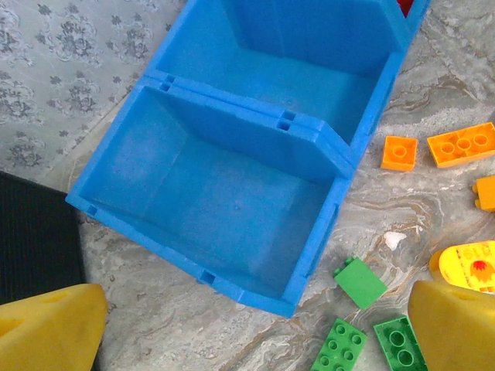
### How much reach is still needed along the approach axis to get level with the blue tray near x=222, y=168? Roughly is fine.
~29 centimeters

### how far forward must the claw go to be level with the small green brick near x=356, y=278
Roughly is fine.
~15 centimeters

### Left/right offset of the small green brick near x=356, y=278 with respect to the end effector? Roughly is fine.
Right 10 centimeters

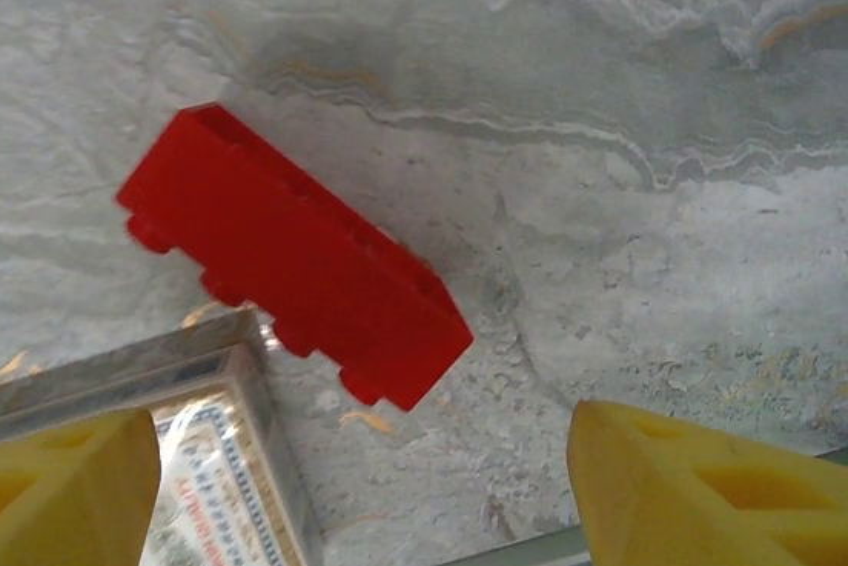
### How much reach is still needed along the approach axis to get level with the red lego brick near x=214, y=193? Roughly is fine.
~2 centimeters

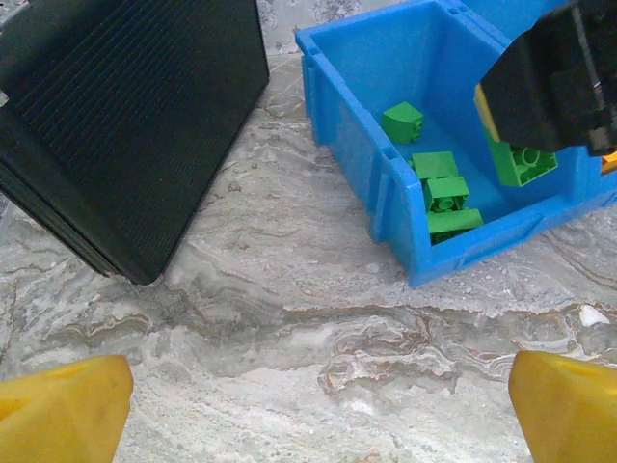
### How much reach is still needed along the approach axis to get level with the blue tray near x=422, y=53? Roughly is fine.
~37 centimeters

